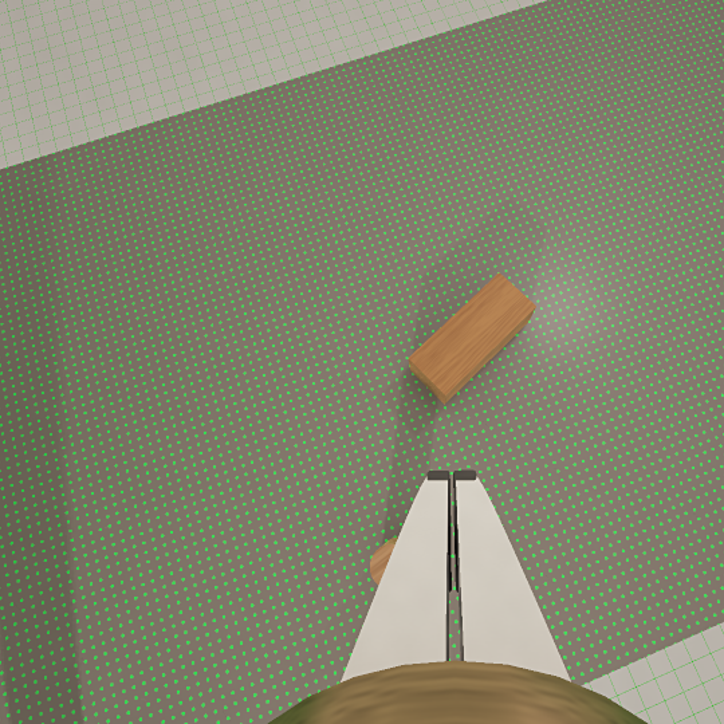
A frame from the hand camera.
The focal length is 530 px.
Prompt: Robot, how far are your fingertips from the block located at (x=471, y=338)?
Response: 13in

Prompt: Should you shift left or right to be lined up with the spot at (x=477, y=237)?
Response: right

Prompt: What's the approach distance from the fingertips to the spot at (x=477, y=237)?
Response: 17in

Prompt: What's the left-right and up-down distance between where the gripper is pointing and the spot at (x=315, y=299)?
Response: 5in left, then 2in up

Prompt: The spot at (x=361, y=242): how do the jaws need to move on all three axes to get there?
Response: 4in left, then 4in up, then 17in forward

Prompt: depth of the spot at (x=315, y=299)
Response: 21in

